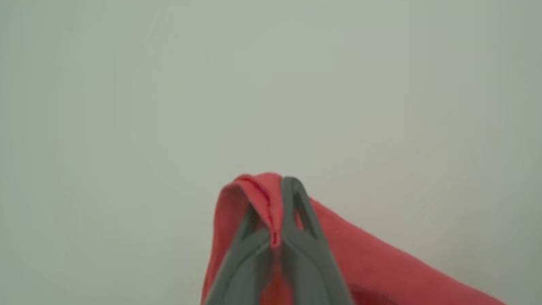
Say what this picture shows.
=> A grey gripper is holding up a piece of red fabric in front of a plain pale background.
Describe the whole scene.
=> Red fabric is pinched at the tips of a grey gripper, with its folds hanging down to either side. Behind it is a plain, pale greenish-grey surface with nothing else on it.
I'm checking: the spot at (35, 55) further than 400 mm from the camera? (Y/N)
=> N.
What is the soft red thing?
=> A piece of cloth
